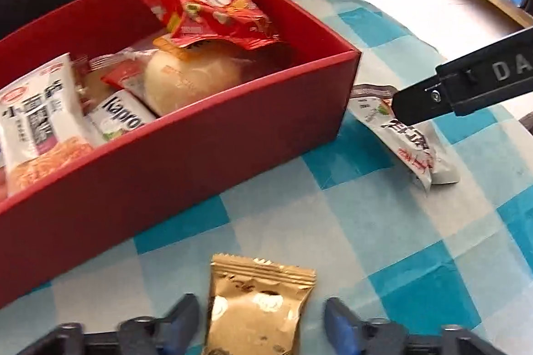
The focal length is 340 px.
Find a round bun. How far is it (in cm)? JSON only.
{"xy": [190, 76], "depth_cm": 16.2}
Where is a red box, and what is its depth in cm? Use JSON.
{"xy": [149, 181], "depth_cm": 14.7}
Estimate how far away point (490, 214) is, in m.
0.186
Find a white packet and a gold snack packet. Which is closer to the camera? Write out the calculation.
White packet: at (409, 140), depth ≈ 18.8 cm
Gold snack packet: at (253, 337), depth ≈ 13.6 cm
Depths: 13.6 < 18.8
Answer: gold snack packet
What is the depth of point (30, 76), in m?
0.174
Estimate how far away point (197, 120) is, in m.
0.132
